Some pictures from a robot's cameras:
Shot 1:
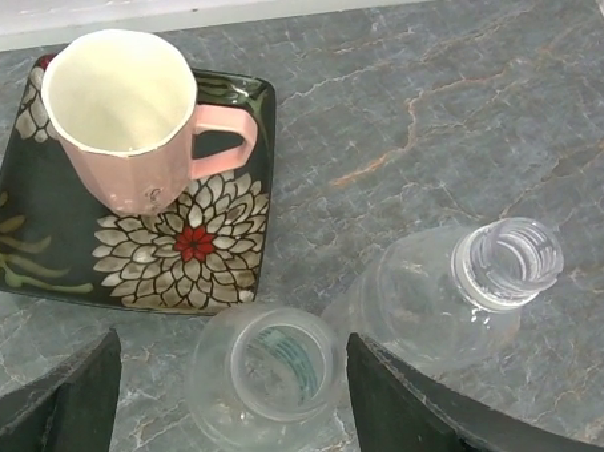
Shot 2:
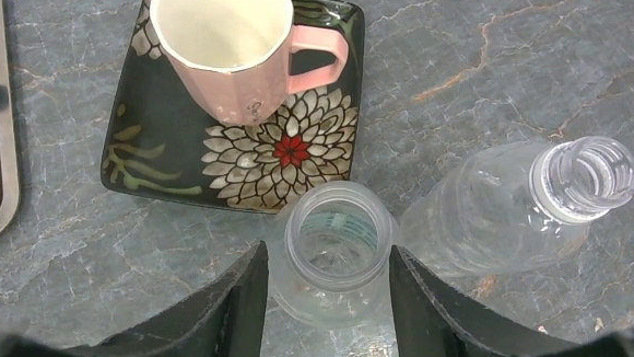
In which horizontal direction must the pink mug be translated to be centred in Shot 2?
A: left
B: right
B

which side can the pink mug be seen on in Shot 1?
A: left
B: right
A

